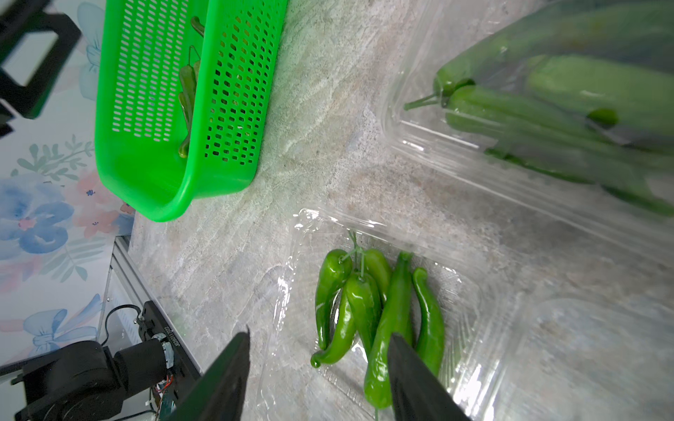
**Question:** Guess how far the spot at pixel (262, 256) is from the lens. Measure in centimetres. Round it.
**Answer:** 28 cm

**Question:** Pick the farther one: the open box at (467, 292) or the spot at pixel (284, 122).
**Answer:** The spot at pixel (284, 122)

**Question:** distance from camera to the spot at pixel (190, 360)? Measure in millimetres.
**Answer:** 356 mm

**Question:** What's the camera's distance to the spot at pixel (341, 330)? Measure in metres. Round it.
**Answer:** 0.19 m

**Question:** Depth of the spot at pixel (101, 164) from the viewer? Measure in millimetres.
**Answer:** 316 mm

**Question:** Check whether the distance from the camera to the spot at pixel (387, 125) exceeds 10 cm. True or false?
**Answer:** True

